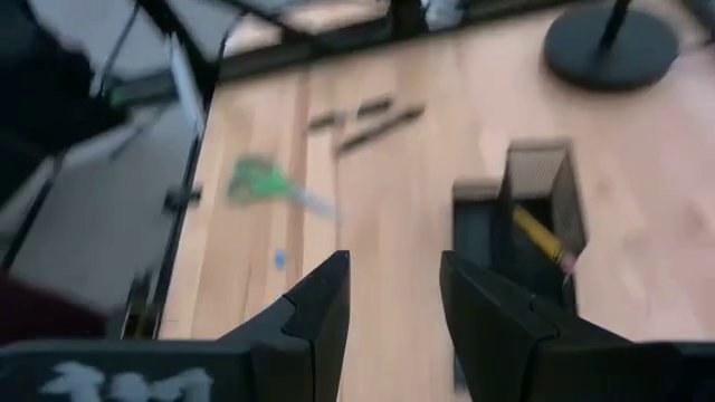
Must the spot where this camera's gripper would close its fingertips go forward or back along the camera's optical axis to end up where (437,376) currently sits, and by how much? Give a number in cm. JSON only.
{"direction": "forward", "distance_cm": 23.4}

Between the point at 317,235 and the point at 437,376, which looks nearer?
the point at 437,376

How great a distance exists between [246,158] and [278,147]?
51 mm

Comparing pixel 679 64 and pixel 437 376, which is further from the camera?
pixel 679 64

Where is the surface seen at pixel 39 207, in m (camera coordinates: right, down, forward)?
(-1.680, 0.017, 1.880)

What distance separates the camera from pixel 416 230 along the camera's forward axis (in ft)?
1.387

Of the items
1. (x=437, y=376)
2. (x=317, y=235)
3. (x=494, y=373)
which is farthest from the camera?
(x=317, y=235)

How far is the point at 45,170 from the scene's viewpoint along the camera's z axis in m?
2.018

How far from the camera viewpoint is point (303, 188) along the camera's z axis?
491mm

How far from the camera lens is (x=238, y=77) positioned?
63.4cm

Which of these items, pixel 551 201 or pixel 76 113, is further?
pixel 76 113

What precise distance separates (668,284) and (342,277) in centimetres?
39.1

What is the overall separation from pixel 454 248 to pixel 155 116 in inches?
83.95

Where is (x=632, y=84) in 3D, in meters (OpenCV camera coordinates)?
(0.329, -0.144, 0.430)

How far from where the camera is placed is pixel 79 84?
2.074 feet

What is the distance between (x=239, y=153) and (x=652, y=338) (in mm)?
539

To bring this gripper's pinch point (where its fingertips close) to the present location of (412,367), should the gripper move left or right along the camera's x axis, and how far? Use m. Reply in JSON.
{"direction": "right", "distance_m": 0.042}

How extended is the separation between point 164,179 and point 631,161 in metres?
1.845

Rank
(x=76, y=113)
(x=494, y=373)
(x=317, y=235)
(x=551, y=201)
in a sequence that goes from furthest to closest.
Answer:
(x=76, y=113) → (x=317, y=235) → (x=551, y=201) → (x=494, y=373)

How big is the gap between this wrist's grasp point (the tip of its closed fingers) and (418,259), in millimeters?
304

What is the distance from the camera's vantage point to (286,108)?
578mm

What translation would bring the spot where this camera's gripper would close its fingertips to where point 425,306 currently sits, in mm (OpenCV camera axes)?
(59, 89, 269)

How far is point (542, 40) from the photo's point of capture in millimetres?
524

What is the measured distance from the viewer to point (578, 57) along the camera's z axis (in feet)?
1.508

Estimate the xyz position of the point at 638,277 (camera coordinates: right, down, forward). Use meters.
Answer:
(0.269, 0.071, 0.345)

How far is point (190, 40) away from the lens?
56.9 centimetres

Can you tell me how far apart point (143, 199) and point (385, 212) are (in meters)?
1.661
